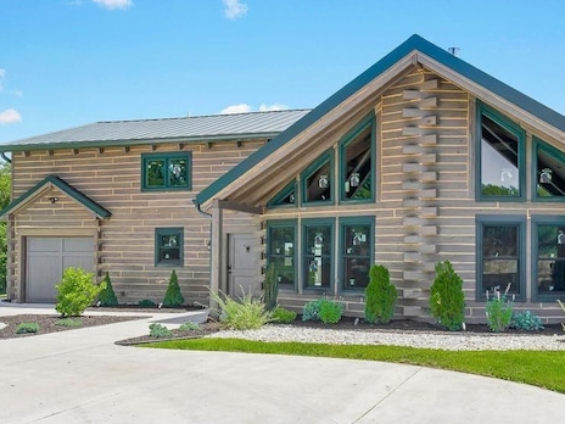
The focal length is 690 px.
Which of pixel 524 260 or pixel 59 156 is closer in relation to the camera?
pixel 524 260

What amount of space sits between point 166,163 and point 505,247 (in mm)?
10085

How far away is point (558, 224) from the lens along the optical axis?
1294 cm

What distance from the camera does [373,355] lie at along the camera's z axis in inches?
391

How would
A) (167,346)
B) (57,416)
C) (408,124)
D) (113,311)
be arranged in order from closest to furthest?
(57,416)
(167,346)
(408,124)
(113,311)

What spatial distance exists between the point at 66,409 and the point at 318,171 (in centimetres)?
898

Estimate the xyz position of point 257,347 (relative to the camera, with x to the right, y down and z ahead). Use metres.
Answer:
(-0.39, 2.14, 10.88)

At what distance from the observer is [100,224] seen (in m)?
20.0

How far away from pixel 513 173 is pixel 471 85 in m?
2.00

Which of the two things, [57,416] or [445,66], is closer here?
[57,416]

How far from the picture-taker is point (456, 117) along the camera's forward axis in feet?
43.4

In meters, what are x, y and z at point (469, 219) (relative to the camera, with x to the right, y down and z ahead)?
(3.61, 0.15, 13.09)

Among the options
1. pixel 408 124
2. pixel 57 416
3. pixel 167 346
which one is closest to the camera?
pixel 57 416

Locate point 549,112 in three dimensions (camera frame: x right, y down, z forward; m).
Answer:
(4.71, -1.75, 11.87)

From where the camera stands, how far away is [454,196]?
13160 millimetres

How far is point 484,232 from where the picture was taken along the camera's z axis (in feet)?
43.1

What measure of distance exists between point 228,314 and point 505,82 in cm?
670

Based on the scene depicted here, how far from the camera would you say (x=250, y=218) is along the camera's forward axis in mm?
18287

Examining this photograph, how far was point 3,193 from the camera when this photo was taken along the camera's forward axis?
144 feet

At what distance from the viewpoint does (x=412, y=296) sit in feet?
43.5

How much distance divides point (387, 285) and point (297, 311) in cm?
255

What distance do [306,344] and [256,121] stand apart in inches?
408
